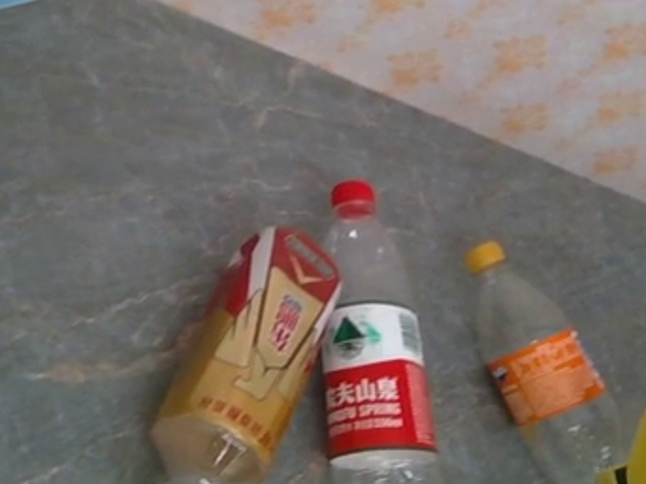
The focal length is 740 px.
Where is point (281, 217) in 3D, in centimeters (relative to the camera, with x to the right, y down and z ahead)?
(-3.1, -1.8, 54.6)

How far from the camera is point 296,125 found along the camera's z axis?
600 millimetres

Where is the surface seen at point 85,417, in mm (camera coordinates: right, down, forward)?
(-127, 93, 397)

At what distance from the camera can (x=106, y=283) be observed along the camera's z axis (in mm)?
436

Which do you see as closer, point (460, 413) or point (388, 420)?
point (388, 420)

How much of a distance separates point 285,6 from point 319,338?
0.294 metres

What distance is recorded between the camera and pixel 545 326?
0.567 metres

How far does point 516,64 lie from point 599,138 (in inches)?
6.38

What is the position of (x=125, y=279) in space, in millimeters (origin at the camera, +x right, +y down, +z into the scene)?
(-120, 23, 445)

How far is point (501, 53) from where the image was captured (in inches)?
26.27

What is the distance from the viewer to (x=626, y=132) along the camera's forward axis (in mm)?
785

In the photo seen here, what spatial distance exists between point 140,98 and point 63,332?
7.32 inches

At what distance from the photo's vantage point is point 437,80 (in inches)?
27.28

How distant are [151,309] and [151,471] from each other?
9.3 centimetres

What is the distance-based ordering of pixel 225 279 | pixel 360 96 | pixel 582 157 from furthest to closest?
pixel 582 157, pixel 360 96, pixel 225 279

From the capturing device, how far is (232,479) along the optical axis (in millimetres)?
387

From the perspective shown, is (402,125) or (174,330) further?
(402,125)

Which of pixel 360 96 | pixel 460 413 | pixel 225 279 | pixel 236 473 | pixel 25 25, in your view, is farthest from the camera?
pixel 360 96

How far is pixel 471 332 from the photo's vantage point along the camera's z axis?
616 millimetres

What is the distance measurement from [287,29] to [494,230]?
264 mm

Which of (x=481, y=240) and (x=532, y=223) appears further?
(x=532, y=223)

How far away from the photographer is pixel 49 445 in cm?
37.9

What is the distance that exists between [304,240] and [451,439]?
0.196m
